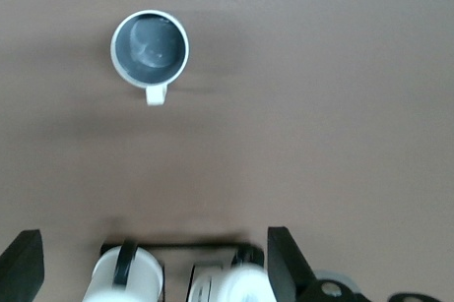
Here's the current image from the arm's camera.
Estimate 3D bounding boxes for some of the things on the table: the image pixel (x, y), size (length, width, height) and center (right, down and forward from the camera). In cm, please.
white mug: [150, 48], [9.7, 8.5, 7.3], [-8.9, -12.1, 44.4] cm

